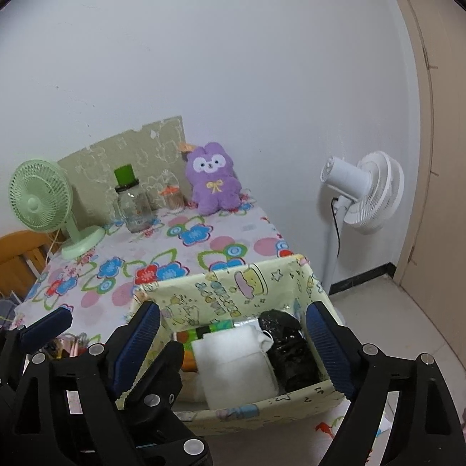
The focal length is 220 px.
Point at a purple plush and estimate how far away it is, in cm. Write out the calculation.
Location: (209, 170)
Opposite edges: (191, 183), (233, 172)
Span in pixels = √((233 − 191)² + (183 − 172)²) = 43 px
Physical span ≈ 11.9 cm
Distance from the camera = focal length × physical span ÷ span in pixels = 220 × 11.9 ÷ 43 = 60.9 cm
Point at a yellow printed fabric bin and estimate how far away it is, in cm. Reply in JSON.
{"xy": [284, 284], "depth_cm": 25.0}
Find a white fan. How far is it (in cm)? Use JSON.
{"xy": [370, 186], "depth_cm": 56.3}
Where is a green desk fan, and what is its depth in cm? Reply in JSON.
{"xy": [50, 209], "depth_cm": 41.9}
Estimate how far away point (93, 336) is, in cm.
29.7
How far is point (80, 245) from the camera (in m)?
0.55
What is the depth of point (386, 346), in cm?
82.0
